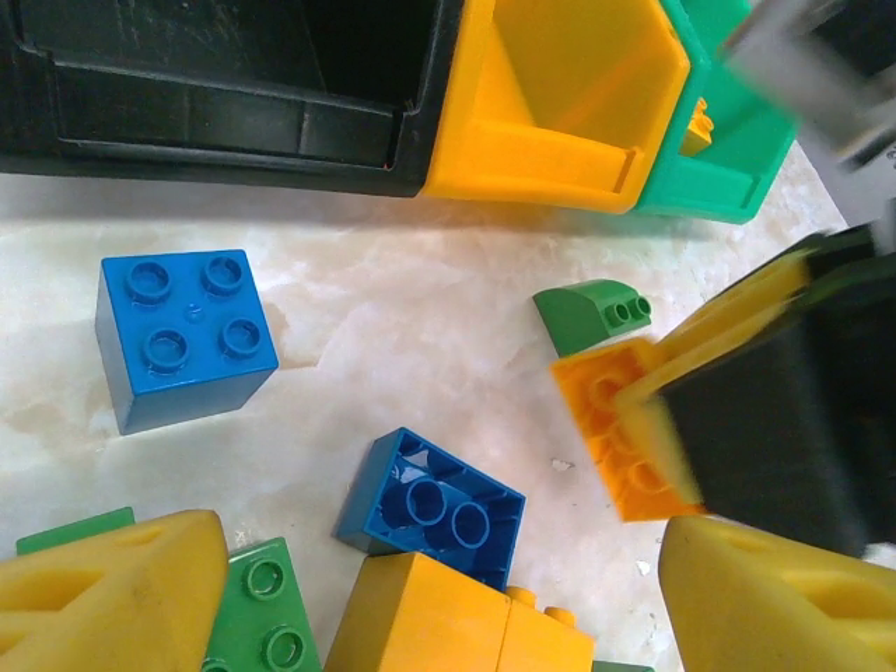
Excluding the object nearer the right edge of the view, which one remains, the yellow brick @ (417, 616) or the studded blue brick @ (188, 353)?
The studded blue brick
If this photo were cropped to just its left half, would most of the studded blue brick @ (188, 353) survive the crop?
Yes
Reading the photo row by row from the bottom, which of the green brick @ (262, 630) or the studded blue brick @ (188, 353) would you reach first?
The green brick
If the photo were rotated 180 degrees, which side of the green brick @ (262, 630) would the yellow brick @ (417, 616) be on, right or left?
Left
